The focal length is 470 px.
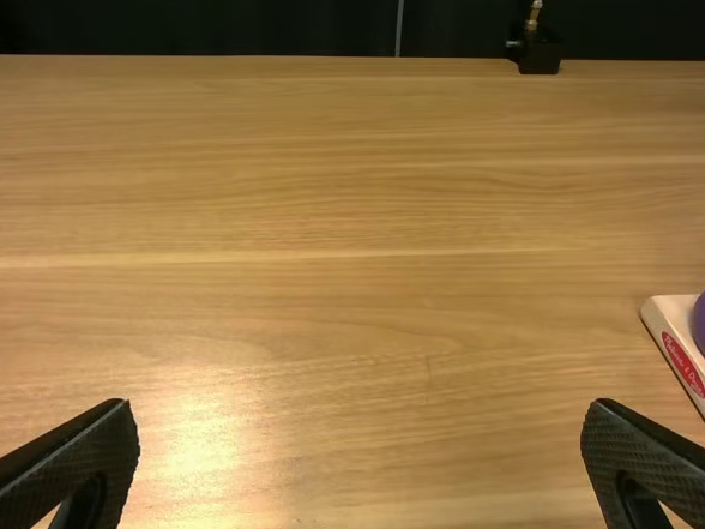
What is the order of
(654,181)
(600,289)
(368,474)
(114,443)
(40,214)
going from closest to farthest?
1. (114,443)
2. (368,474)
3. (600,289)
4. (40,214)
5. (654,181)

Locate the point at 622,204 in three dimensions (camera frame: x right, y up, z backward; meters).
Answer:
(0.211, 0.047, -0.363)

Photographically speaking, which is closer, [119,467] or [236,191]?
[119,467]

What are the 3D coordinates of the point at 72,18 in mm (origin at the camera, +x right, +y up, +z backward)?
(-322, 283, -535)

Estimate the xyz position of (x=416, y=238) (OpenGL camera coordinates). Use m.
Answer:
(0.044, 0.018, -0.325)

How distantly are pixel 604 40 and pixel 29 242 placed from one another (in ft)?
2.160

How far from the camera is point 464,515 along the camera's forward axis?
19.4cm

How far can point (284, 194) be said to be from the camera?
0.355 metres

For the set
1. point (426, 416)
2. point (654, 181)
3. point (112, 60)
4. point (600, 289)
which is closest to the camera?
point (426, 416)

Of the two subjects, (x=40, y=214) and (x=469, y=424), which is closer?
(x=469, y=424)

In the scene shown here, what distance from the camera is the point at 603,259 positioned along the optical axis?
0.315 m

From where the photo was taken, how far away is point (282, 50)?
569mm

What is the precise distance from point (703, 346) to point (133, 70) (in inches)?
22.28

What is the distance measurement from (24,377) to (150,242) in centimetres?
10.9

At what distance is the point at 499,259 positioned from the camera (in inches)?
12.25

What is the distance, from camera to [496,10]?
55.5cm

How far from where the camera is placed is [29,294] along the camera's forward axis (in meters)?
0.273

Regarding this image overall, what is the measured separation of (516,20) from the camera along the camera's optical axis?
1.845ft

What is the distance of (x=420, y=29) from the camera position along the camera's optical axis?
1.845 feet

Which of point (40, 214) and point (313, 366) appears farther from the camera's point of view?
point (40, 214)

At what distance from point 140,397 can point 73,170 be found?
9.04 inches

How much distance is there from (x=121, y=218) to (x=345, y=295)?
172mm

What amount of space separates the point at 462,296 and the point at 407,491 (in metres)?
0.123
